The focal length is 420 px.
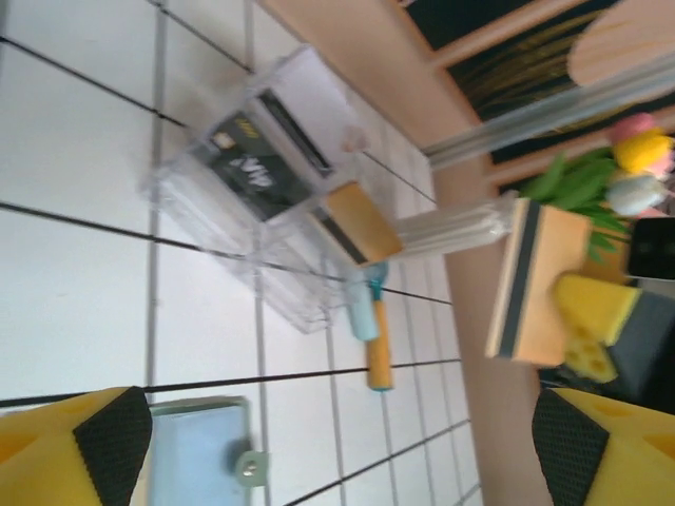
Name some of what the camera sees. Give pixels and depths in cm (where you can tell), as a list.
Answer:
- clear plastic tray (180, 201)
- black card (254, 170): 31.0 cm

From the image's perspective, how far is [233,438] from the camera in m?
0.295

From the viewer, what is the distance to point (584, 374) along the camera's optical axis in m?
0.237

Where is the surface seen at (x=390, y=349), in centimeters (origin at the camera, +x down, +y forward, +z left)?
(12.0, 53.4, -7.1)

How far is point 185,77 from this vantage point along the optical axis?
0.344 m

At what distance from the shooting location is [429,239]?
532 millimetres

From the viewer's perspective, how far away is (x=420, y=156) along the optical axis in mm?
801

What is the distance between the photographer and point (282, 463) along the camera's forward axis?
338 millimetres

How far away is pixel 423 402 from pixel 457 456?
5.24 inches

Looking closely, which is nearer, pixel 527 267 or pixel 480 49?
pixel 527 267

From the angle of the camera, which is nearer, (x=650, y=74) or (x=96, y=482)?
(x=96, y=482)

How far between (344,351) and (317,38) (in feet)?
1.335

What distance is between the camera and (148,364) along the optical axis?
0.263 metres

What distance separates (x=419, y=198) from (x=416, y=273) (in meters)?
0.160

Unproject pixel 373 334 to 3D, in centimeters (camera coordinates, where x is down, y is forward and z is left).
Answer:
(8.7, 45.9, -4.2)

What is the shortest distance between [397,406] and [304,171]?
331mm

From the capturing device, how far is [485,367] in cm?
75.8

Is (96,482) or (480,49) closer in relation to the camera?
(96,482)
